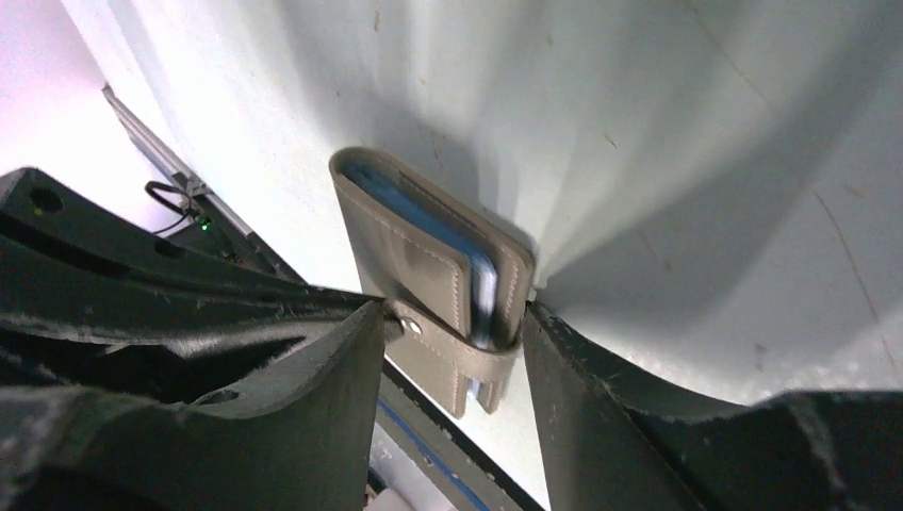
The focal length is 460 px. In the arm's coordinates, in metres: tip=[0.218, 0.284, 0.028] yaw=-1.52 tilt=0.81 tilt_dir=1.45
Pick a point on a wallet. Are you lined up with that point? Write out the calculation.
Wallet: at (446, 266)
Spot straight below the gripper: (453, 310)
Offset right in the picture ≈ 0.000 m
Offset up in the picture ≈ 0.022 m
Picture right, in the arm's axes = (cos(yaw), sin(yaw)) = (cos(-1.52), sin(-1.52)) = (0.051, -0.999)
Picture up, in the arm's axes = (-sin(yaw), cos(yaw)) = (0.999, 0.051)
Move = offset right × picture right + offset up × picture up = 0.000 × (0.051, -0.999) + 0.022 × (0.999, 0.051) = (0.022, 0.001) m
Goal = tip + move = (0.218, 0.284) + (0.022, 0.001) = (0.240, 0.285) m
Length of the move = √(0.022² + 0.001²) = 0.022 m
Lined up (within 0.02 m)? 0.022 ≥ 0.02, so no
